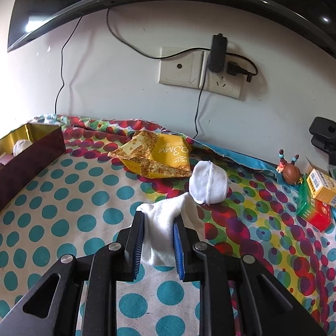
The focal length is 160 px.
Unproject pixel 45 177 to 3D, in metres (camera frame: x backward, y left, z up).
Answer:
(-0.203, 0.199, -0.013)

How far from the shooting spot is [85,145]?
11.43 inches

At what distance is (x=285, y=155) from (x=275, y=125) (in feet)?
0.267

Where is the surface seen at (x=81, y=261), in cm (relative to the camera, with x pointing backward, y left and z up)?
(-6.2, 4.4, -4.8)

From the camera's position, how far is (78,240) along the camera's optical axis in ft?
0.445

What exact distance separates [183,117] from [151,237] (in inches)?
11.03

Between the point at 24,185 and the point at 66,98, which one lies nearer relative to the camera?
the point at 24,185

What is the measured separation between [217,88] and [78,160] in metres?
0.294

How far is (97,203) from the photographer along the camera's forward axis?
0.595 ft

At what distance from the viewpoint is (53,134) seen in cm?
22.2

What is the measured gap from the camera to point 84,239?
0.139 meters

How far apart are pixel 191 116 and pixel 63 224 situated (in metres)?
0.306

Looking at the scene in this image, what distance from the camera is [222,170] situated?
0.194 metres

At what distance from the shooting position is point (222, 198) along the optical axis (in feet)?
0.590

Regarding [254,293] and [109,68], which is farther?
[109,68]

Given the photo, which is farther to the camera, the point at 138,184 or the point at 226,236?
the point at 138,184

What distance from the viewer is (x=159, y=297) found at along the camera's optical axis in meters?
0.103
